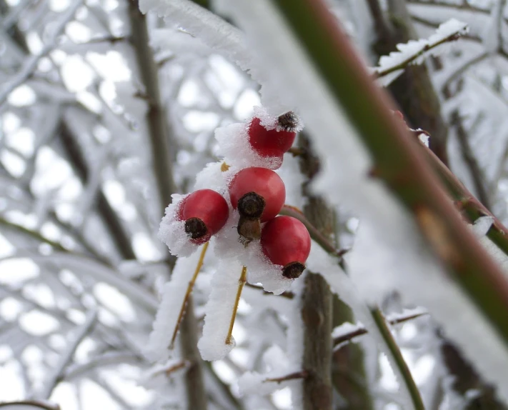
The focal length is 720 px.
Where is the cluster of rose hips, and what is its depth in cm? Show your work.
Position in the image: (255, 201)
Endpoints: (248, 244), (262, 120)
Size in the image = sqrt((262 - 248)^2 + (244 - 120)^2) = 125 px
Real size: about 2.6 cm
Depth = focal length * real size / size in the image = 720 * 2.6 / 125 = 15.0 cm
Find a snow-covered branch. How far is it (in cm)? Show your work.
Position in the image: (417, 51)
Endpoints: (375, 75), (465, 23)
Size in the image = sqrt((465 - 375)^2 + (75 - 23)^2) = 104 px
Real size: about 2.8 cm
Depth = focal length * real size / size in the image = 720 * 2.8 / 104 = 19.4 cm
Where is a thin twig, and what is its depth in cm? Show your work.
Position in the image: (188, 295)
Endpoints: (169, 348), (206, 242)
Size in the image = sqrt((206 - 169)^2 + (348 - 242)^2) = 112 px
Real size: about 2.9 cm
Depth = focal length * real size / size in the image = 720 * 2.9 / 112 = 18.6 cm
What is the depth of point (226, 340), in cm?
16.4
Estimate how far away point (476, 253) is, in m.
0.097
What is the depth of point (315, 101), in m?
0.099
